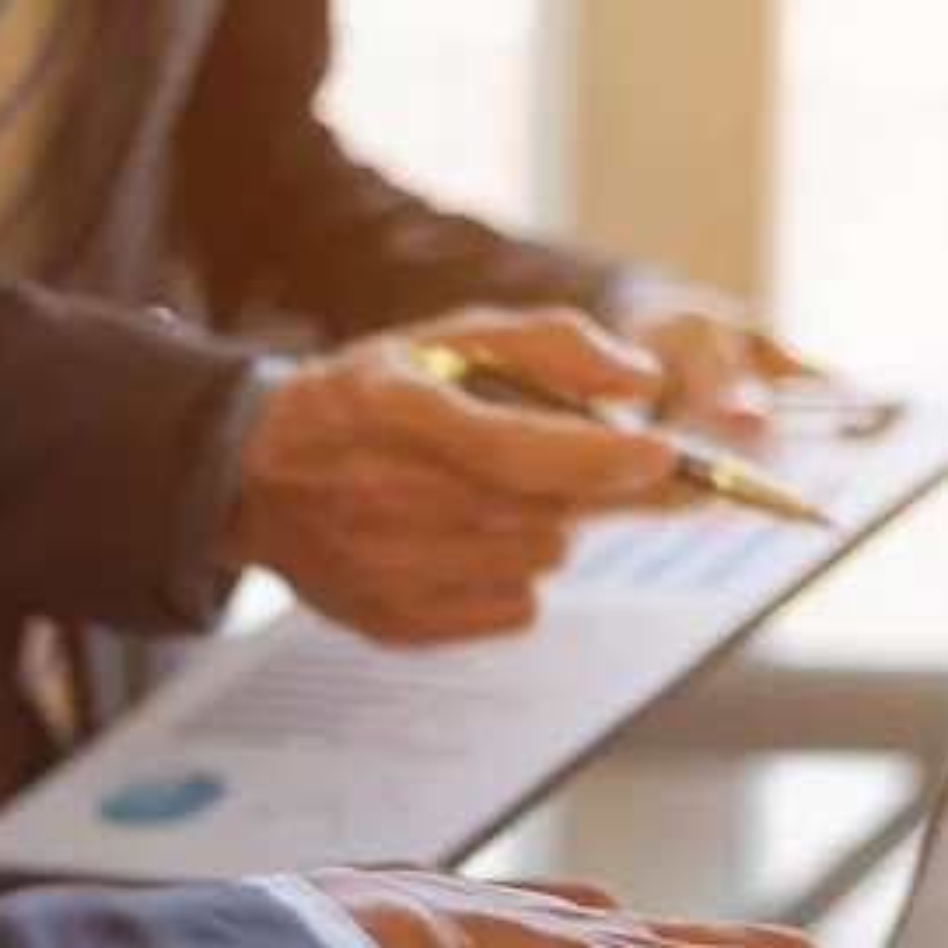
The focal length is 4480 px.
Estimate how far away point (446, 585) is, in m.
1.500
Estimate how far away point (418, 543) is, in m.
1.490
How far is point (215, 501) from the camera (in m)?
1.476
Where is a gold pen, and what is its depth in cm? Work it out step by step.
Pixel: (687, 453)
Edges: (414, 348), (834, 522)
Apparent size = √((834 - 414)² + (522 - 348)²) = 455 px
Physical size ≈ 14.7 cm
Distance from the camera = focal length · physical size / apparent size = 4480 · 14.7 / 455 = 144.7 cm
